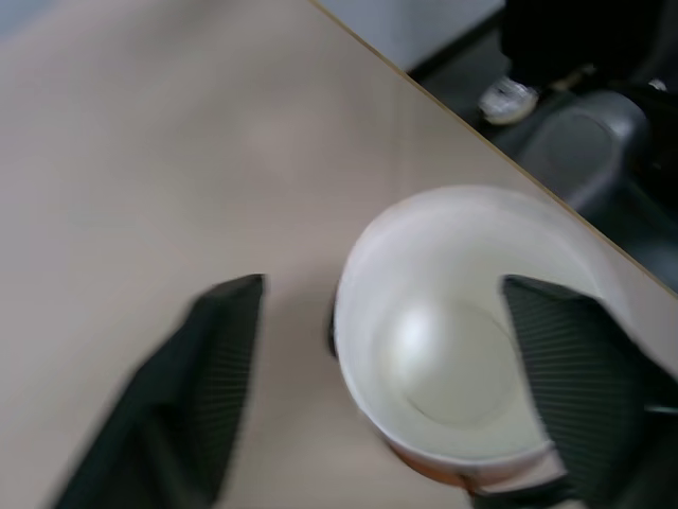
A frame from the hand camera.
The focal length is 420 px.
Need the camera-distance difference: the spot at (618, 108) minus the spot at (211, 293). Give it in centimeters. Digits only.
30.0
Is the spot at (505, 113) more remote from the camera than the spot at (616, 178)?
yes
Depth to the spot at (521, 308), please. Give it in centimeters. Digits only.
9.6
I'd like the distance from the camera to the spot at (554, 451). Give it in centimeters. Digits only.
7.8
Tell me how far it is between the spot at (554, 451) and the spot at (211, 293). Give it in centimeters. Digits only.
7.4
